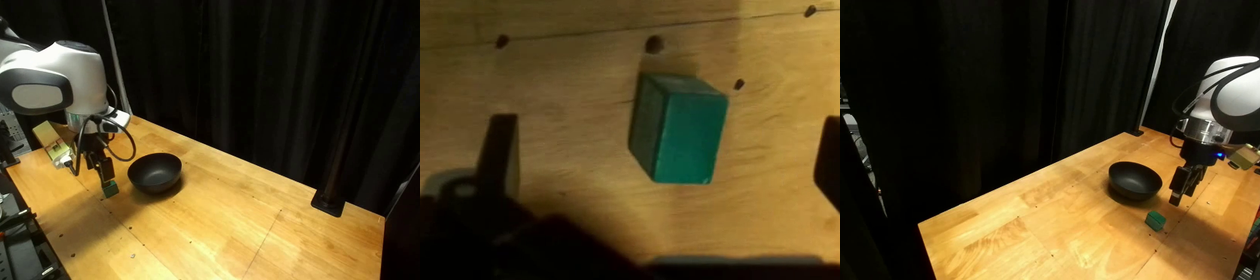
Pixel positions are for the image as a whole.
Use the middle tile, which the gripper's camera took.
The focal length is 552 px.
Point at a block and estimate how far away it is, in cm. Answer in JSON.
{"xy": [688, 138], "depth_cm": 23.0}
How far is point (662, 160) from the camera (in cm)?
23.1
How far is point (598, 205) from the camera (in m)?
0.268
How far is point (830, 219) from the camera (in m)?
0.294
